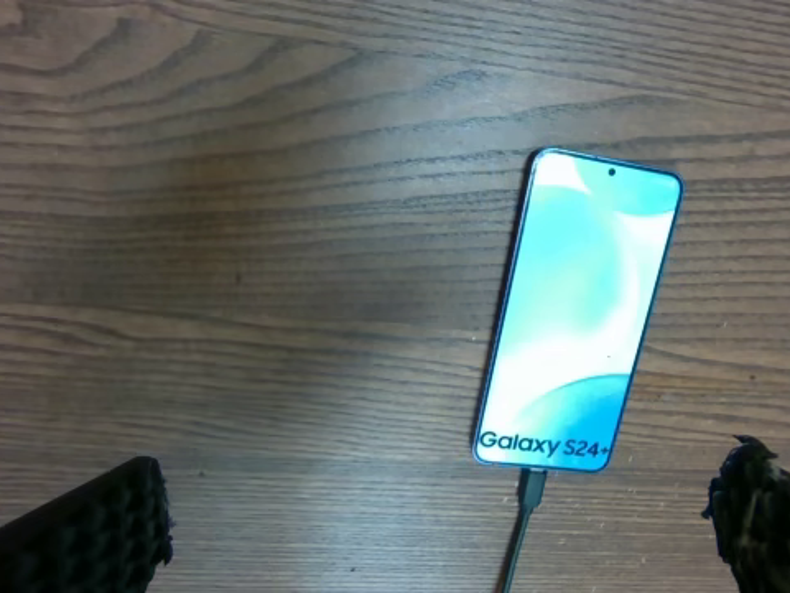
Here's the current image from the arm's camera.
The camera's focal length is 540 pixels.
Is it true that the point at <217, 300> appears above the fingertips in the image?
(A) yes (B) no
(A)

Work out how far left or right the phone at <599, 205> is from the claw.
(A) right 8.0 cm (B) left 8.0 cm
(A)

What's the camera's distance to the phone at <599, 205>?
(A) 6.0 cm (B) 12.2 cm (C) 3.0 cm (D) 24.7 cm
(D)

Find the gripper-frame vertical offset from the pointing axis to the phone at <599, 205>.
up 0.2 cm

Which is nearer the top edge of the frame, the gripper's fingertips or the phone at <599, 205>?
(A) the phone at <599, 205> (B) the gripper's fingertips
(A)

